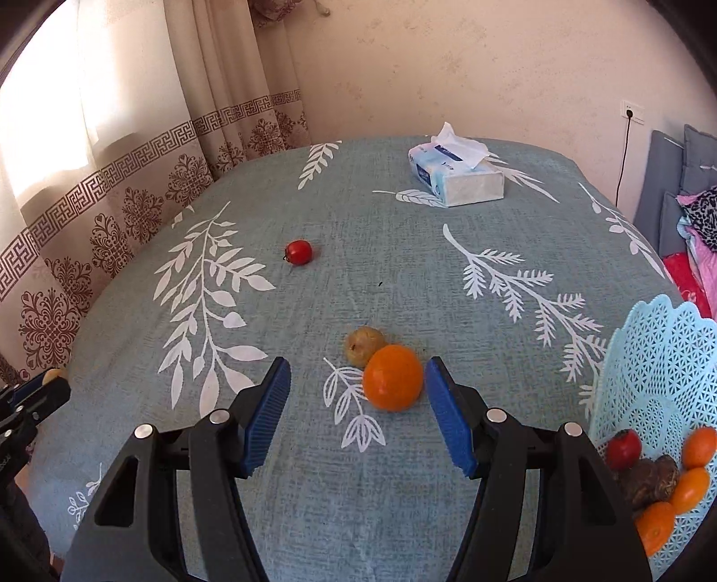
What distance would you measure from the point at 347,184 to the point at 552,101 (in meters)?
1.053

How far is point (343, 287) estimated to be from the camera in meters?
0.251

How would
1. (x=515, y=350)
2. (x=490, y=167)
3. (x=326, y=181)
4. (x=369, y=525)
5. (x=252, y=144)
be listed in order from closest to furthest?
(x=369, y=525)
(x=515, y=350)
(x=490, y=167)
(x=326, y=181)
(x=252, y=144)

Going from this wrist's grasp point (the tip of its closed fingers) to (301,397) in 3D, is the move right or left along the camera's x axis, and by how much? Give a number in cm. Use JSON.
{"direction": "left", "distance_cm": 3.9}

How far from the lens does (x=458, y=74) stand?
2.444ft

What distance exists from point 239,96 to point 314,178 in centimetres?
49.3

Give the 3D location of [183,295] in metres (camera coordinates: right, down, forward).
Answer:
(-0.203, 0.002, 0.282)

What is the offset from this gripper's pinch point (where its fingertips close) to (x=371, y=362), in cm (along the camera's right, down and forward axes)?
(0.9, 0.5, 3.4)

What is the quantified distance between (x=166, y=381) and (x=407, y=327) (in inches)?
8.67

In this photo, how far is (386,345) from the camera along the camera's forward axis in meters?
0.187

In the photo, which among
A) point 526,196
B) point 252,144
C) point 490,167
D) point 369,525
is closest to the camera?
point 369,525

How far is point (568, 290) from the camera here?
20.0 cm

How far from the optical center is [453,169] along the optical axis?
291 millimetres

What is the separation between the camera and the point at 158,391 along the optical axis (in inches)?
7.59

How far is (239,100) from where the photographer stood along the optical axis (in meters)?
0.605

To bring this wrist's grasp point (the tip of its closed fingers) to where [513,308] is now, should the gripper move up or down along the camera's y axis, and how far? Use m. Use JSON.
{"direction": "up", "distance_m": 0.025}

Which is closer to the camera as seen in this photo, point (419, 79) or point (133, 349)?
point (133, 349)

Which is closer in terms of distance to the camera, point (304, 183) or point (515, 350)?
point (515, 350)

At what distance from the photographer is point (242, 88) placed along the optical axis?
1.934 ft

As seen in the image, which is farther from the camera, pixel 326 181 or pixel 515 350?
pixel 326 181

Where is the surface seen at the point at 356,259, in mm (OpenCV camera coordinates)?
(1, -34, 274)

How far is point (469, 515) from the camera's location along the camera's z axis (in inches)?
4.17

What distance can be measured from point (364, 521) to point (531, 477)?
10.1cm

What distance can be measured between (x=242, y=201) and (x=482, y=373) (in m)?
0.440

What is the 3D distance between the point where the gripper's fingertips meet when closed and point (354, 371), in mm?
63

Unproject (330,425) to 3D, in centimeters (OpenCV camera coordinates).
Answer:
(-1.6, 8.5, 16.3)

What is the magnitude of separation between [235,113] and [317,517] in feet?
2.842
